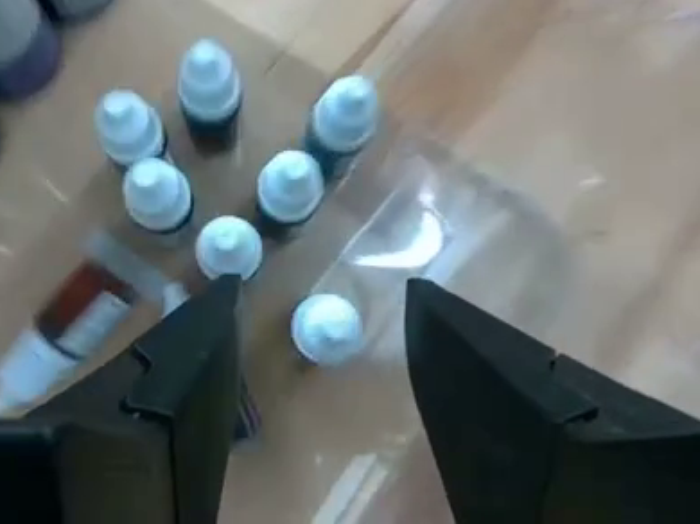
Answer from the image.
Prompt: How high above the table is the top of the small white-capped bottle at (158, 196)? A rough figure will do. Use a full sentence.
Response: The top of the small white-capped bottle at (158, 196) is 4 centimetres above the table.

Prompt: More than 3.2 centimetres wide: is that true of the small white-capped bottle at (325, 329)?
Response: no

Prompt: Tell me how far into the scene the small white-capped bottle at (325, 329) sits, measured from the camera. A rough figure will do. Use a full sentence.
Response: The camera's distance to the small white-capped bottle at (325, 329) comes out to 14 centimetres.

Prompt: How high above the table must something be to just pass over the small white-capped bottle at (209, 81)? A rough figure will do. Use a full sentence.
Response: The top of the small white-capped bottle at (209, 81) is 4 centimetres above the table.

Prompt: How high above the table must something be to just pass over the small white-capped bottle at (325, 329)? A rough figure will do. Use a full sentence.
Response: Measured up from the table, the highest point of the small white-capped bottle at (325, 329) is at 4 centimetres.

